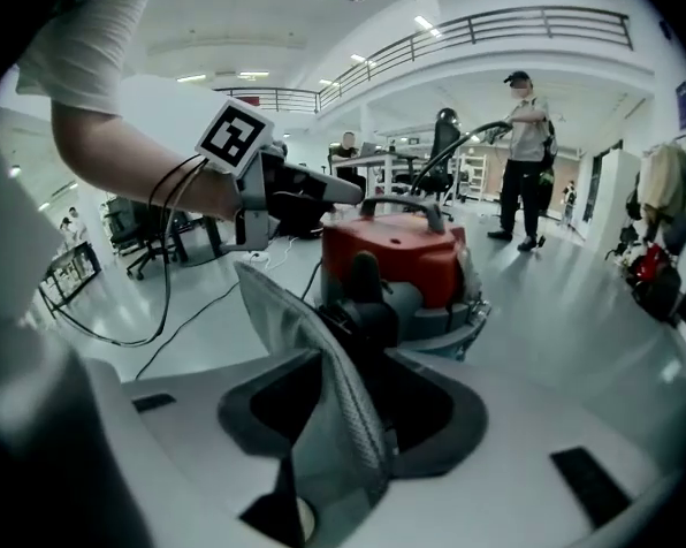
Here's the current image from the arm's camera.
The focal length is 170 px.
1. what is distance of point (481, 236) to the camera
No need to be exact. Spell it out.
one hundred forty-three centimetres
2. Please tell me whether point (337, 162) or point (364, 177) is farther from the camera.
point (364, 177)
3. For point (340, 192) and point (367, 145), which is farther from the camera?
point (367, 145)
